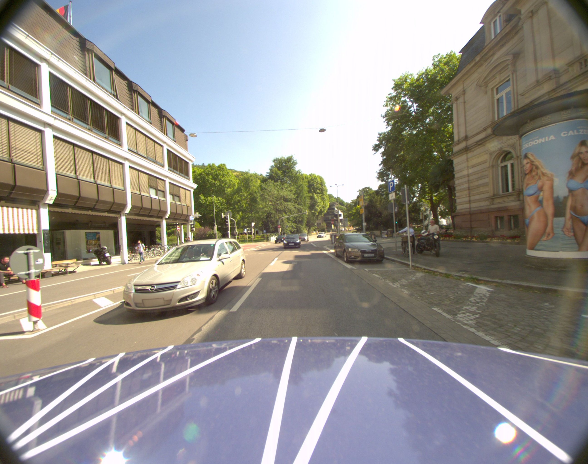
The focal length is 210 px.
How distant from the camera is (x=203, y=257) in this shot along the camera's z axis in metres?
7.10

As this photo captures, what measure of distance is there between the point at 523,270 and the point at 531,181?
2654 millimetres

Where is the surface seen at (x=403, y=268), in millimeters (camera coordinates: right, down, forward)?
(4479, 1429, 8556)

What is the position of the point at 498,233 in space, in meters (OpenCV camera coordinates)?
(12.84, -0.04, 13.01)

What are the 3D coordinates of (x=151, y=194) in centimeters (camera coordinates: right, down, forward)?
(-1243, -346, 1789)

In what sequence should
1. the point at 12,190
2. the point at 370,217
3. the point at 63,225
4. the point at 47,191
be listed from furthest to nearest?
the point at 370,217 > the point at 63,225 > the point at 47,191 > the point at 12,190

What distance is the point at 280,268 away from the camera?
981 centimetres

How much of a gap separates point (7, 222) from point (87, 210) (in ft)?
11.8

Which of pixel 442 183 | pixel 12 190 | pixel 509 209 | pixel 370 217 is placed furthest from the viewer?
pixel 370 217

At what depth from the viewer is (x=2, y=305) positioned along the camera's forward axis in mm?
6222

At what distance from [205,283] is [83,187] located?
1320cm

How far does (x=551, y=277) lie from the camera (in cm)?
542

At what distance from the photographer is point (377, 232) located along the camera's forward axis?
40.2m

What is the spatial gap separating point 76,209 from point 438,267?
18.9 meters

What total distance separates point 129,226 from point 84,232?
3.26m

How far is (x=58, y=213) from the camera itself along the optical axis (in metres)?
11.0

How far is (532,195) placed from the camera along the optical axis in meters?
5.82

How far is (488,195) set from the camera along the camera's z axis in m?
13.6

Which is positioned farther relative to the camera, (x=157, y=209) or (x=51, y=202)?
(x=157, y=209)

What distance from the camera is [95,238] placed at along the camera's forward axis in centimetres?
1653

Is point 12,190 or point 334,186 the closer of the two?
point 12,190

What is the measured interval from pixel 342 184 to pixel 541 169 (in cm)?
4422

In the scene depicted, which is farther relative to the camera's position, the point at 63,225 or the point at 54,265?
the point at 63,225
